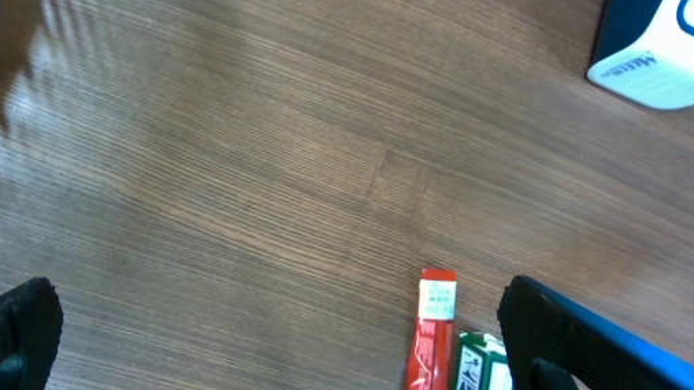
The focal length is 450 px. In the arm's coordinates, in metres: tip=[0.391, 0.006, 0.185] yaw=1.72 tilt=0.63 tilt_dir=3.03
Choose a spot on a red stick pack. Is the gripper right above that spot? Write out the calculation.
Red stick pack: at (433, 340)
Spot straight below the gripper: (225, 241)
Error right in the image ≈ 0.141 m
Error up in the image ≈ -0.067 m
Image right, in the arm's axes = (cos(yaw), sin(yaw)) = (cos(1.72), sin(1.72)) = (-0.149, 0.989)
Image up, in the arm's axes = (-sin(yaw), cos(yaw)) = (-0.989, -0.149)
Move = error right * image right + error up * image up = 0.141 * (-0.149, 0.989) + (-0.067) * (-0.989, -0.149) = (0.045, 0.149) m
Goal = tip + move = (0.391, 0.006) + (0.045, 0.149) = (0.436, 0.155) m
Length of the move = sqrt(0.045^2 + 0.149^2) = 0.156 m
Lined up (within 0.02 m)? 0.156 >= 0.02, so no
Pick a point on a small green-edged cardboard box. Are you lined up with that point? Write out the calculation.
Small green-edged cardboard box: at (483, 371)
Spot straight below the gripper: (225, 241)
Error right in the image ≈ 0.159 m
Error up in the image ≈ -0.079 m
Image right, in the arm's axes = (cos(yaw), sin(yaw)) = (cos(1.72), sin(1.72)) = (-0.149, 0.989)
Image up, in the arm's axes = (-sin(yaw), cos(yaw)) = (-0.989, -0.149)
Move = error right * image right + error up * image up = 0.159 * (-0.149, 0.989) + (-0.079) * (-0.989, -0.149) = (0.054, 0.169) m
Goal = tip + move = (0.391, 0.006) + (0.054, 0.169) = (0.445, 0.175) m
Length of the move = sqrt(0.054^2 + 0.169^2) = 0.177 m
Lined up (within 0.02 m)? 0.177 >= 0.02, so no
